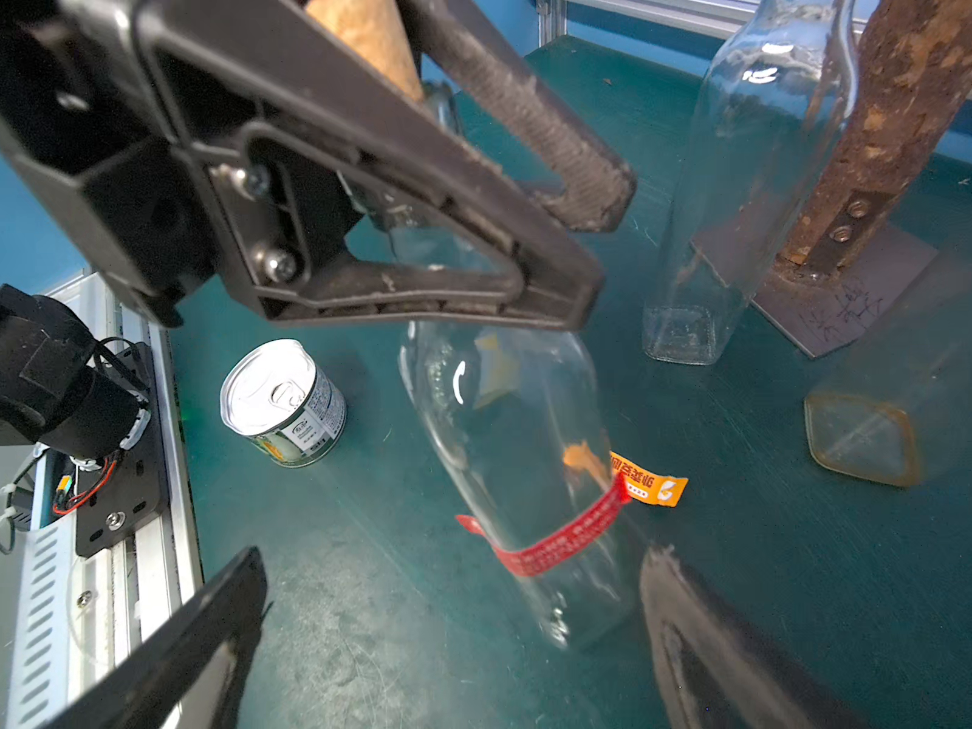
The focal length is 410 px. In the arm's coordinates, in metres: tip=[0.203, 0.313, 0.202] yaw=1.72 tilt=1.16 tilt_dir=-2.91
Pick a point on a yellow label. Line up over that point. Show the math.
Yellow label: at (656, 489)
Spot straight below the gripper: (503, 656)
Error right in the image ≈ 0.110 m
Error up in the image ≈ 0.084 m
Image right, in the arm's axes = (cos(yaw), sin(yaw)) = (cos(1.72), sin(1.72)) = (-0.149, 0.989)
Image up, in the arm's axes = (-sin(yaw), cos(yaw)) = (-0.989, -0.149)
Move = error right * image right + error up * image up = 0.110 * (-0.149, 0.989) + 0.084 * (-0.989, -0.149) = (-0.099, 0.096) m
New position = tip + move = (0.203, 0.313) + (-0.099, 0.096) = (0.104, 0.409) m
Length of the move = sqrt((-0.099)^2 + 0.096^2) = 0.138 m
Already lined up (within 0.02 m)? 0.138 >= 0.02, so no
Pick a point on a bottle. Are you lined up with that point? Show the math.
Bottle: at (777, 97)
Spot straight below the gripper: (503, 656)
Error right in the image ≈ 0.153 m
Error up in the image ≈ 0.177 m
Image right, in the arm's axes = (cos(yaw), sin(yaw)) = (cos(1.72), sin(1.72)) = (-0.149, 0.989)
Image up, in the arm's axes = (-sin(yaw), cos(yaw)) = (-0.989, -0.149)
Move = error right * image right + error up * image up = 0.153 * (-0.149, 0.989) + 0.177 * (-0.989, -0.149) = (-0.198, 0.125) m
New position = tip + move = (0.203, 0.313) + (-0.198, 0.125) = (0.005, 0.438) m
Length of the move = sqrt((-0.198)^2 + 0.125^2) = 0.234 m
Lined up (within 0.02 m)? 0.234 >= 0.02, so no
